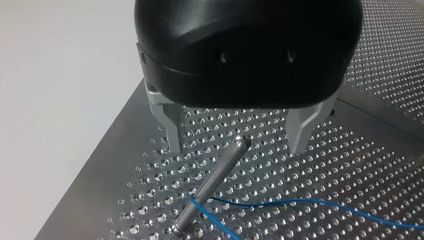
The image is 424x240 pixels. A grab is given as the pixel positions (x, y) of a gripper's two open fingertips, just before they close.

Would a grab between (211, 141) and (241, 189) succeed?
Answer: Yes

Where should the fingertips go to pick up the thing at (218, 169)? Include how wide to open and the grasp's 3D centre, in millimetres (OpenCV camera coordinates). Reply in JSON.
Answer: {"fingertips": [[185, 166], [265, 173]], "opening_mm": 59, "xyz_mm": [8, 28, 207]}

